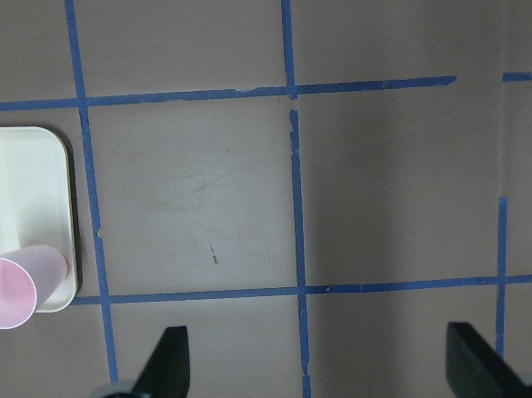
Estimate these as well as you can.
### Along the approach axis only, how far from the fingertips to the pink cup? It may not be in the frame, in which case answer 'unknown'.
roughly 0.293 meters

